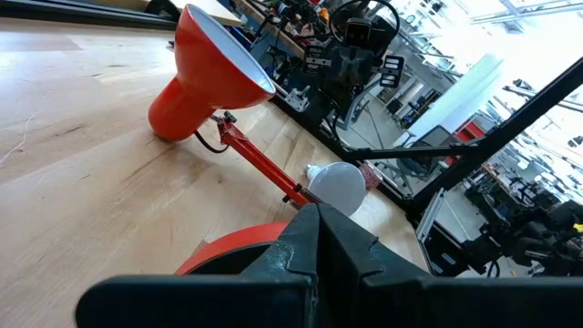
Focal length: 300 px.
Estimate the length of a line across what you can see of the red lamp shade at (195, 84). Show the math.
Real size ≈ 13.5 cm
Edges: (152, 127), (237, 43)
Size in the image = √((237 - 152)² + (127 - 43)²) = 120 px
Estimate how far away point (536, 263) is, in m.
0.793
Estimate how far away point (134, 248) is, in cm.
22.7
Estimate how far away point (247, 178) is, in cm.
40.6
